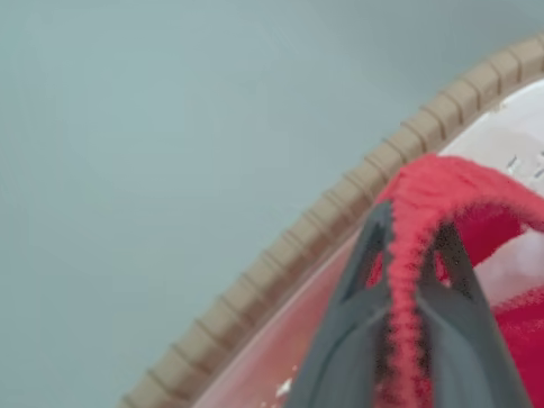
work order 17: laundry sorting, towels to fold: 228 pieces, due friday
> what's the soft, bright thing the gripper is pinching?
it's a piece of red cloth with a thick stitched edge.
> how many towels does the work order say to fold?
it says to fold 228 pieces.
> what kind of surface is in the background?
a plain, smooth grey-blue surface
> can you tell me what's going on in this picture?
a grey gripper is holding some red fabric over a white container with a ribbed tan rim, next to a plain grey-blue surface.
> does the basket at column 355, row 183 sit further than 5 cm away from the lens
Yes.
